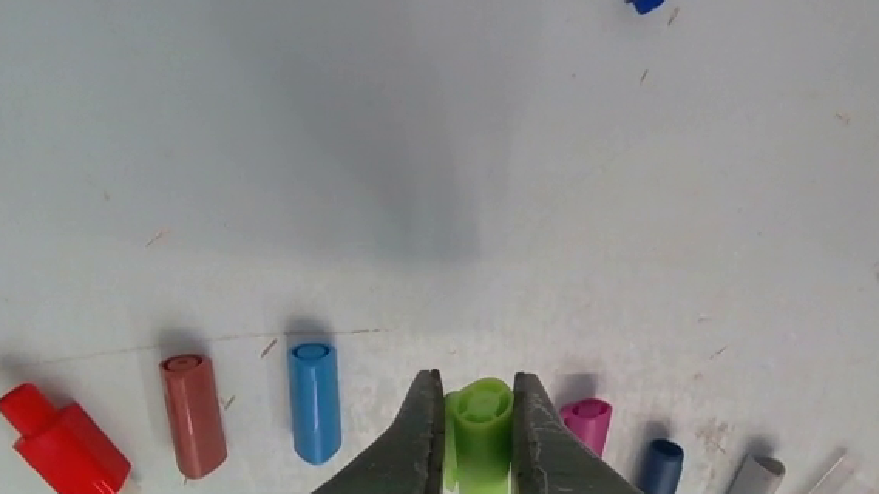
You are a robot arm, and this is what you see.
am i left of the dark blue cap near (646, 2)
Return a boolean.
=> True
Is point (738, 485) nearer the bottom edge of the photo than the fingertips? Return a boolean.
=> True.
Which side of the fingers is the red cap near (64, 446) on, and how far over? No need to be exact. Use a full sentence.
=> For the fingers to line up with the red cap near (64, 446), the hand should shift 4 inches left.
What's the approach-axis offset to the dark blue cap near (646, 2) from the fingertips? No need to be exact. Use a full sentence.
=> Looking down the gripper's axis, the fingertips are behind the dark blue cap near (646, 2) by 3 inches.
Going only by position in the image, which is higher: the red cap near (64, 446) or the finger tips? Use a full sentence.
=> In the image, the finger tips appear higher than the red cap near (64, 446).
